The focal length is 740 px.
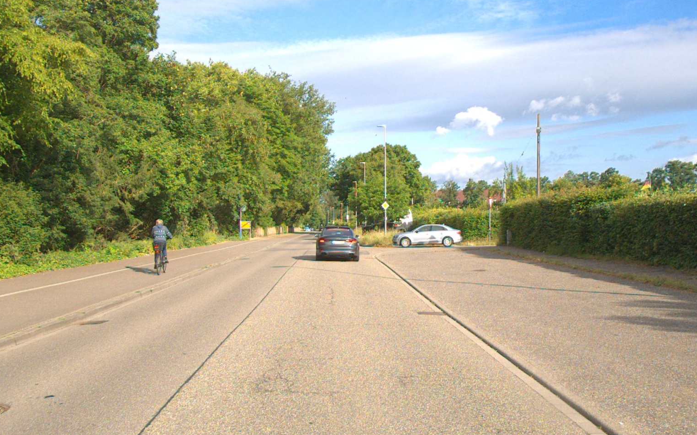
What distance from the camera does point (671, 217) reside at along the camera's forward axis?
19.7m

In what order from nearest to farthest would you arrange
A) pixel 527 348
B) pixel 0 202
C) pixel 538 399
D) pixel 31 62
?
pixel 538 399, pixel 527 348, pixel 31 62, pixel 0 202

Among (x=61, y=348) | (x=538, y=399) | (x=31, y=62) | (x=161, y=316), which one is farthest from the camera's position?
(x=31, y=62)

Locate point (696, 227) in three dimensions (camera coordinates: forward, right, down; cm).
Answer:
(1848, 877, 25)

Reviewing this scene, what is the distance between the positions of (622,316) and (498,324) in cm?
219

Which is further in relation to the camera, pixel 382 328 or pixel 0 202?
pixel 0 202

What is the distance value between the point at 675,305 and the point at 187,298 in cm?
1060

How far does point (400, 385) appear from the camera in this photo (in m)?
7.32

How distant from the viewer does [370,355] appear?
9098mm

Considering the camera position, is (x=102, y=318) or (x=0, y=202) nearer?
(x=102, y=318)

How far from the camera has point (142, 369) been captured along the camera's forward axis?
8.31 meters

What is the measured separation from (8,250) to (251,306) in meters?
10.8

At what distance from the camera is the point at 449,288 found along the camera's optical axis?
61.0ft

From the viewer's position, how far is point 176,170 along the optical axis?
41.1 metres

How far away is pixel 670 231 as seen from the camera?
64.7ft

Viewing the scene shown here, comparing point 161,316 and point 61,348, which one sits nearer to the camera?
point 61,348

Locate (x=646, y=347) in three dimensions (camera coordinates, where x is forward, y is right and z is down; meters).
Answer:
(9.19, 3.75, 1.56)

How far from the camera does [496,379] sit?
7714 mm

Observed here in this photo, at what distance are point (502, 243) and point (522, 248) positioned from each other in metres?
4.32

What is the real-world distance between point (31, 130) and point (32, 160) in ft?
10.1

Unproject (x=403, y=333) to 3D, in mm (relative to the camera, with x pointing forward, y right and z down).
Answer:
(10951, 821, 1654)

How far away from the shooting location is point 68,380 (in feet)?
25.8

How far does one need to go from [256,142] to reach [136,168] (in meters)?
35.2
